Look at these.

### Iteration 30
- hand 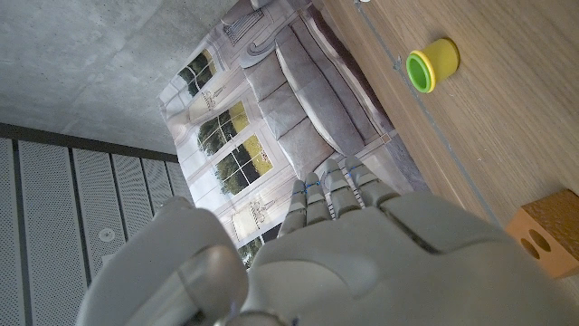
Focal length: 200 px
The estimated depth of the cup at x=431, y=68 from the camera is 10 inches.

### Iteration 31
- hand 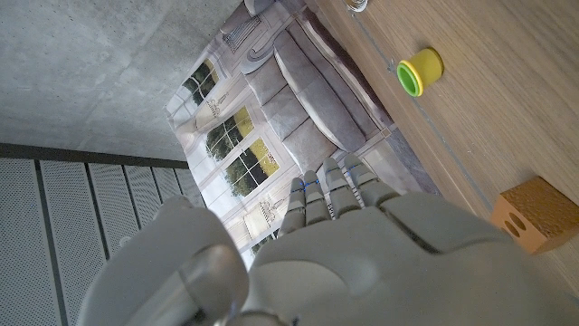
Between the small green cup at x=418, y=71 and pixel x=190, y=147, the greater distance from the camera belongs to pixel x=190, y=147.
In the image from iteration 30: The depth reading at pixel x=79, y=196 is 44 inches.
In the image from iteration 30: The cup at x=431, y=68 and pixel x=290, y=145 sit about 21 inches from each other.
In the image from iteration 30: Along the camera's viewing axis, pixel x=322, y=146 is 29 inches out.
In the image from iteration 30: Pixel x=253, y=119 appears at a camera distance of 32 inches.
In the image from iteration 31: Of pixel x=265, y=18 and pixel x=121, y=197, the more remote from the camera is pixel x=121, y=197.
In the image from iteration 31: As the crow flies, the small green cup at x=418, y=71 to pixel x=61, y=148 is 68 inches.
